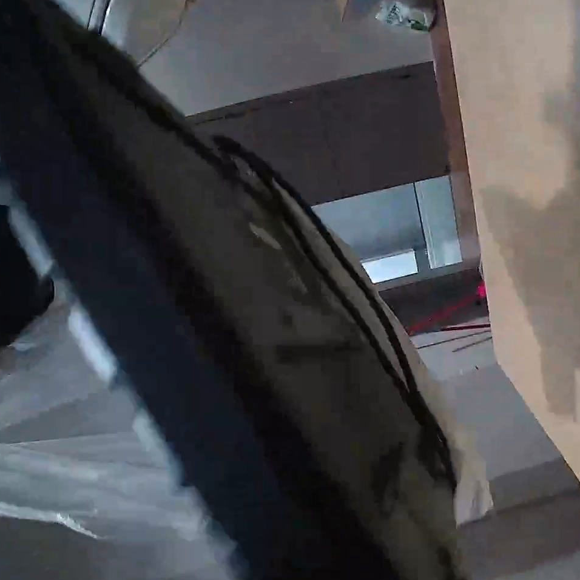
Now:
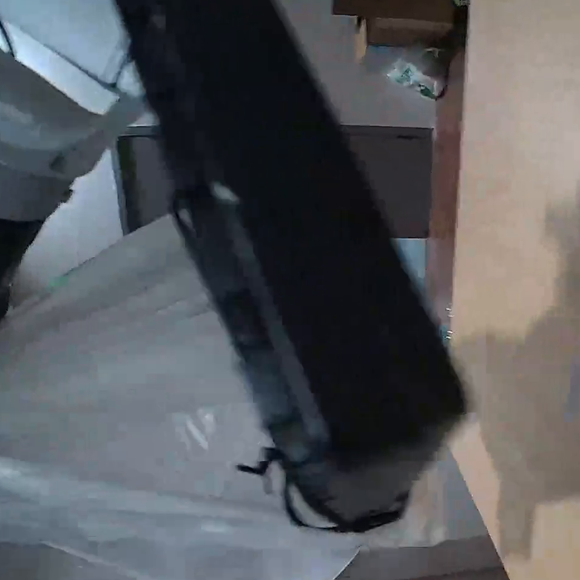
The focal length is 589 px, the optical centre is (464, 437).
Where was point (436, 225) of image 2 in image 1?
[455, 159]
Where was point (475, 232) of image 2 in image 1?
[483, 143]
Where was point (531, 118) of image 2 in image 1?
[511, 12]
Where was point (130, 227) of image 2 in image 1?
hidden
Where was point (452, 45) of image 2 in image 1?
out of view
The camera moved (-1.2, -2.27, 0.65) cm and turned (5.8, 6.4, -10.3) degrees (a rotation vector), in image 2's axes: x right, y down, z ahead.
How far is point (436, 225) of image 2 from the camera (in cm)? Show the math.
Match in image 1: (455, 159)
Lens distortion: too large to triangulate
Estimated depth ≈ 398.6 cm
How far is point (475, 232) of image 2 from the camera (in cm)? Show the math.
Match in image 1: (483, 143)
Lens distortion: too large to triangulate
Estimated depth ≈ 61.8 cm
